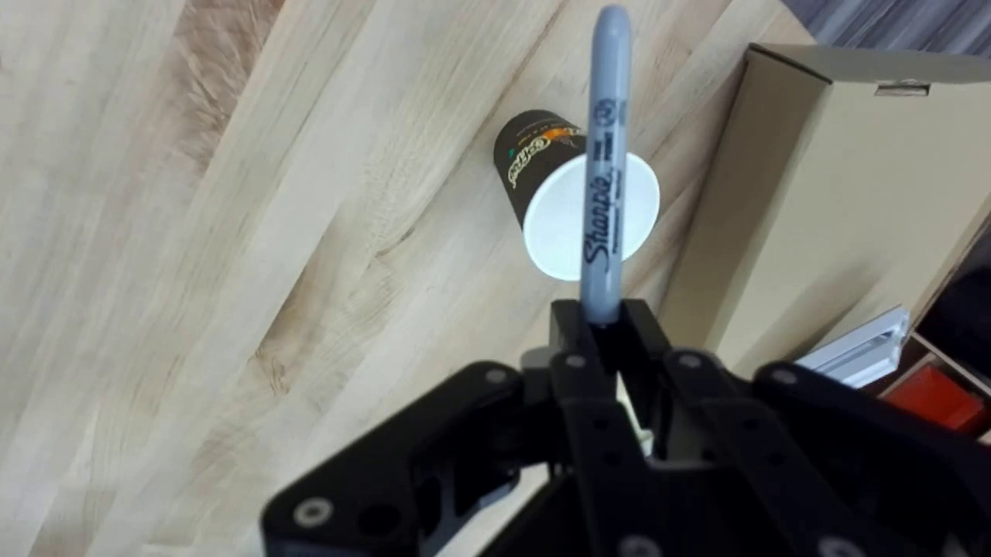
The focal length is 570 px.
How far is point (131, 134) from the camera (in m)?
0.34
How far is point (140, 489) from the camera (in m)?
0.52
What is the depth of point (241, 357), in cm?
46.7
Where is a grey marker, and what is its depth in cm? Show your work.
Location: (610, 39)
Endpoints: (586, 164), (624, 165)
Size in pixels = √((624 − 586)² + (165 − 164)²) = 38 px
Real size ≈ 1.0 cm
Depth = focal length × real size ÷ size in pixels = 570 × 1.0 ÷ 38 = 15.0 cm
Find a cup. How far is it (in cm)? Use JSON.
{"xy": [538, 155], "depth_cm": 34.5}
